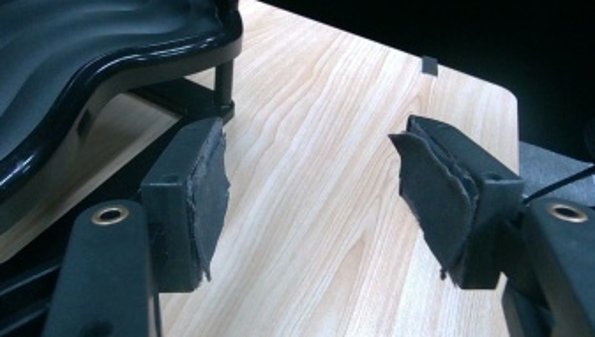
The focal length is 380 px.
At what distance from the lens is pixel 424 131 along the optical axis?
0.104 metres

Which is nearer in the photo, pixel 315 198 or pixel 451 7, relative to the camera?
pixel 315 198

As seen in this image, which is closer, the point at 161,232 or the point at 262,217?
the point at 161,232

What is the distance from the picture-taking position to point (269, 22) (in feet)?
1.718

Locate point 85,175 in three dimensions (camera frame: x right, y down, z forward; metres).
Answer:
(-0.163, 0.005, 0.289)

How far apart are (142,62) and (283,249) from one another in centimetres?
15.7

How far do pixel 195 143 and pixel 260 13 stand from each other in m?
0.491

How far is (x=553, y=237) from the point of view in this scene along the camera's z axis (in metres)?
0.067

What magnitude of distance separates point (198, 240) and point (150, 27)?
220 mm

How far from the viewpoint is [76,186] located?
0.281 m

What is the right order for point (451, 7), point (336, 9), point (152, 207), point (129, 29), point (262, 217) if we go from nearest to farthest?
1. point (152, 207)
2. point (129, 29)
3. point (262, 217)
4. point (451, 7)
5. point (336, 9)

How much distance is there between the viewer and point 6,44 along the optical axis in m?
0.197

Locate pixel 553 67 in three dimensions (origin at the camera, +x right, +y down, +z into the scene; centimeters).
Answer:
(64.1, -25.3, 96.0)

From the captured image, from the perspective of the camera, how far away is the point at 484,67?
3.402ft

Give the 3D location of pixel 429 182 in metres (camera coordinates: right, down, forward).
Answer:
(0.034, 0.004, 0.099)

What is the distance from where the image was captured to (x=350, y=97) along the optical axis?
42.9 cm

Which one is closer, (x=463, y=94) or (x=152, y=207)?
(x=152, y=207)

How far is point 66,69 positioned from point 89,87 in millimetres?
19

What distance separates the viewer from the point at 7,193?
0.153m

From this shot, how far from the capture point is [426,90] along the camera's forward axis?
473mm

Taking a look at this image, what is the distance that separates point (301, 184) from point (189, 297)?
0.129 meters

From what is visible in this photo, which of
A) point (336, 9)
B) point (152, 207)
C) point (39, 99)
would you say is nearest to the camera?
point (152, 207)

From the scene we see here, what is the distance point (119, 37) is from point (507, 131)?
41.3cm
